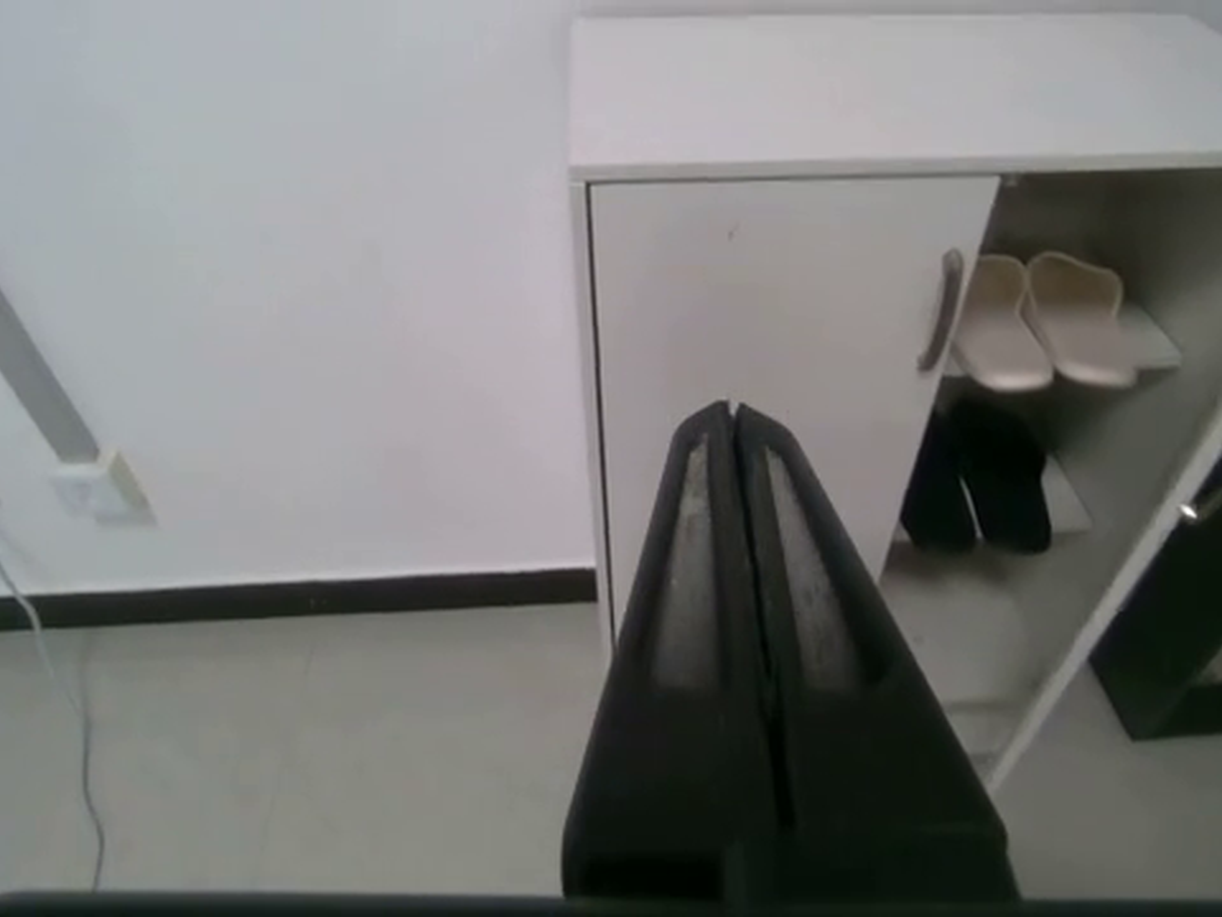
Question: relative to the handle, is the black slipper down or up in the photo
a) up b) down
Answer: b

Question: Is the black slipper more than 8.4 inches wide?
a) No b) Yes
Answer: a

Question: To be centred horizontally in the shot, must the black slipper move to the right or to the left?
a) left b) right
Answer: a

Question: Versus the black slipper, is the handle closer or farther in camera depth?
a) closer b) farther
Answer: a

